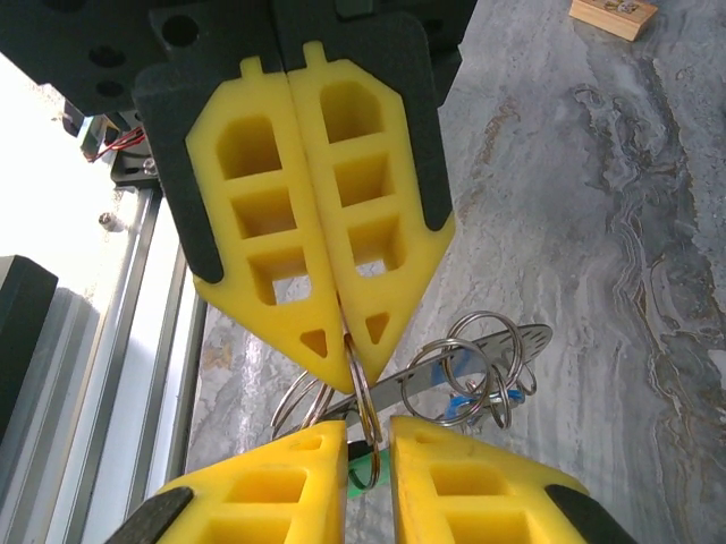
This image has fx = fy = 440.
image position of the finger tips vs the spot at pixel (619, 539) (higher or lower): higher
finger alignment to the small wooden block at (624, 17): 209 mm to the right; 107 mm up
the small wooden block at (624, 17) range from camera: 352 mm
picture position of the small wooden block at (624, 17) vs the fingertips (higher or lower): higher
